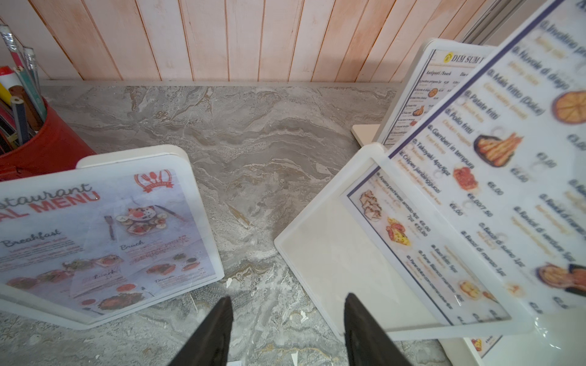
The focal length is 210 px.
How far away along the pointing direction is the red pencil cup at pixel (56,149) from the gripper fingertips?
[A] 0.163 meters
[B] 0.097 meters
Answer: A
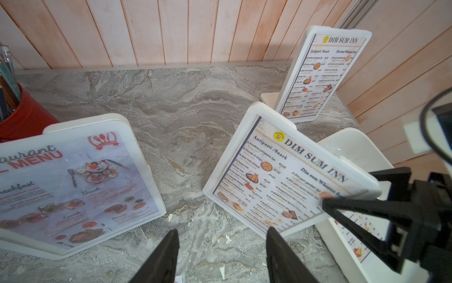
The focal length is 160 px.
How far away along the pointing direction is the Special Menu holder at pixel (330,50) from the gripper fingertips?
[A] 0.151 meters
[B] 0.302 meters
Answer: B
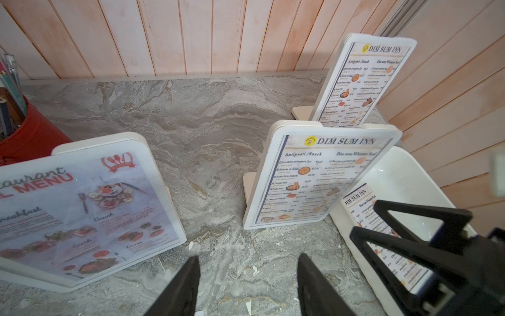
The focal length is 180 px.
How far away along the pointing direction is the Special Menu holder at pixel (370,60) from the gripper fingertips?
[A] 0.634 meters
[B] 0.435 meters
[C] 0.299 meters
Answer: C
